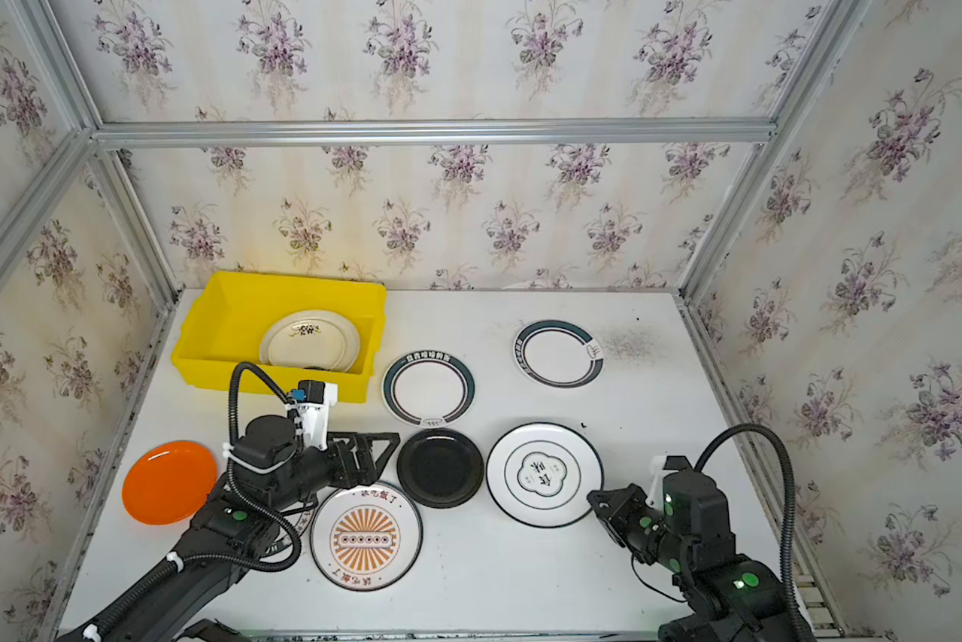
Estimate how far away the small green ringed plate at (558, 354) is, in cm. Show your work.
Endpoints: (512, 354), (604, 354)
Real size ≈ 18.9 cm
Size in the image = 604 - 512 = 92 px
Focal length ≈ 550 px
Depth = focal length · real size / size in the image = 550 · 18.9 / 92 = 113.0 cm
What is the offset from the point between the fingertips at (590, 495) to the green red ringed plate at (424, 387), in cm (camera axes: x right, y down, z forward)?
-24.5, -14.4, 24.4
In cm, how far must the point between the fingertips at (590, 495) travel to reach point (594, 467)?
4.5
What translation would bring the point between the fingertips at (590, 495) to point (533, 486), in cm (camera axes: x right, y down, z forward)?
-7.9, -0.6, 3.0
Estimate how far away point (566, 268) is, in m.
1.262
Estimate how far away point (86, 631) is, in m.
0.432
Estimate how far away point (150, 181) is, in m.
1.109
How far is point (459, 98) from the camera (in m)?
0.995
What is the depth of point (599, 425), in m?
1.019
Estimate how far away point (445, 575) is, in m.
0.843
